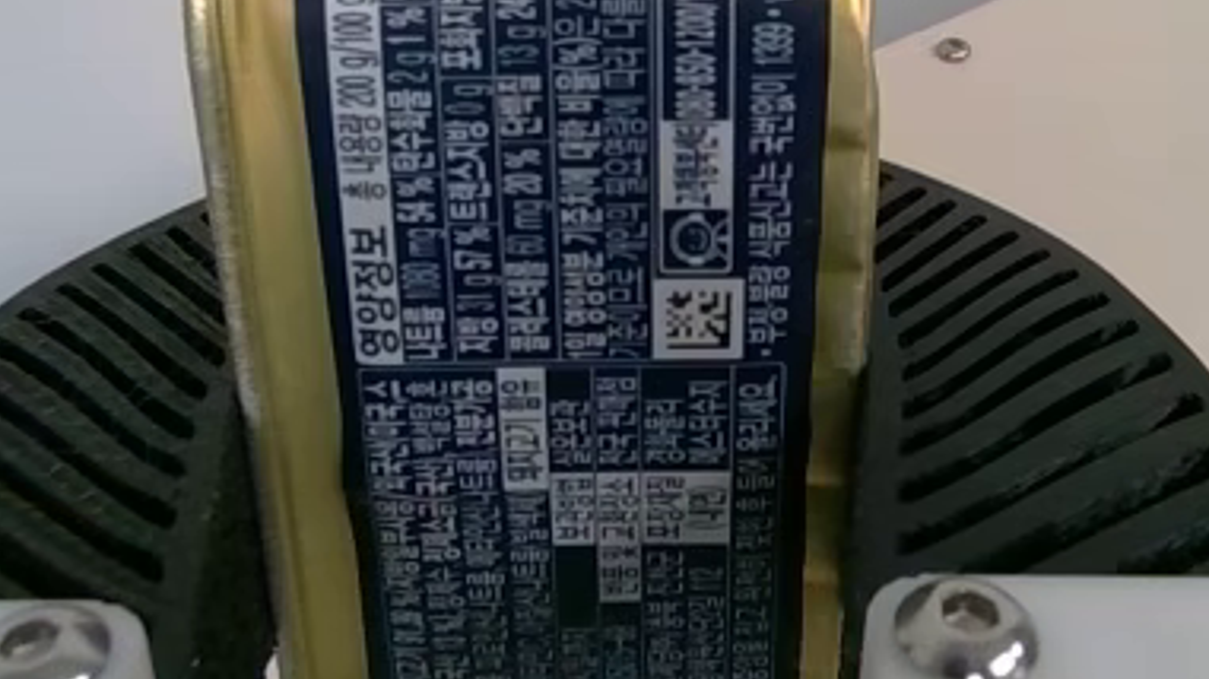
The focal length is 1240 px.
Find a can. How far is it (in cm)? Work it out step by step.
Position in the image: (566, 347)
Endpoints: (227, 305), (867, 276)
Apparent size = sqrt((867 - 227)^2 + (305 - 276)^2) = 641 px
Physical size ≈ 4.8 cm
Depth = focal length * physical size / apparent size = 1240 * 4.8 / 641 = 9.3 cm
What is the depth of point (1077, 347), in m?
0.099
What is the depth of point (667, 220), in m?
0.092
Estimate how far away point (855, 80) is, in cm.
9.0
